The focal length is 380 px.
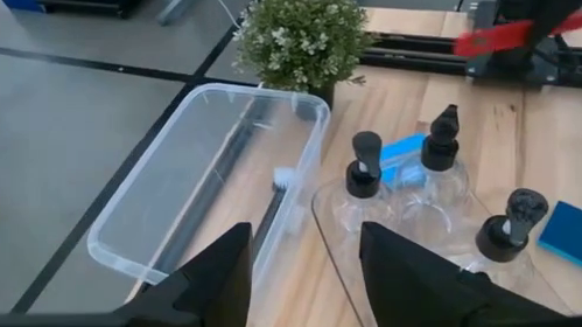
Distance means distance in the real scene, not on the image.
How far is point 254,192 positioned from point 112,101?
6.447 ft

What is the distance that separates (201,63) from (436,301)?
7.858 feet

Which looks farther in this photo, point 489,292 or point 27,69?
point 27,69

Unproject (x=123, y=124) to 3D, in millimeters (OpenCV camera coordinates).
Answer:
(-929, -216, 2050)

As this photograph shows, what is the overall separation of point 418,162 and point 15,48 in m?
3.384

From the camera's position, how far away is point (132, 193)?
0.411m

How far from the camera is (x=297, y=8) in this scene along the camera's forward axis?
1.564 ft

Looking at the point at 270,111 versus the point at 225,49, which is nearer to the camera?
the point at 270,111

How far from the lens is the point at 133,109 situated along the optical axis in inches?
83.34

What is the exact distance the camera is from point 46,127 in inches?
83.98

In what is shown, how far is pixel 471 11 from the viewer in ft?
2.427

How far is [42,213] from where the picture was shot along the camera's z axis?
172.4cm

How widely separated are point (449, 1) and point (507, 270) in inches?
95.46

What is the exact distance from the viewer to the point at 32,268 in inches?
60.53

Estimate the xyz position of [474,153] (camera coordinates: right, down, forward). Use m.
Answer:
(0.257, -0.014, 0.541)

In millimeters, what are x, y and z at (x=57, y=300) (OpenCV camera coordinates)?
(-919, 539, 1417)

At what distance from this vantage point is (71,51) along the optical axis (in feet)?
8.595

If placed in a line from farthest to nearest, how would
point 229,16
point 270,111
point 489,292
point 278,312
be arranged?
1. point 229,16
2. point 270,111
3. point 278,312
4. point 489,292

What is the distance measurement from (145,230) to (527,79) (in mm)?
596

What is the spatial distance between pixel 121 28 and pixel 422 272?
3.092 meters

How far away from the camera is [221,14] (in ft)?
8.645

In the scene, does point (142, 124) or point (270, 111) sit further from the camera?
point (142, 124)

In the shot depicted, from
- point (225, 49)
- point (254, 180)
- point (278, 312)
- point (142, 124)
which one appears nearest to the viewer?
point (278, 312)
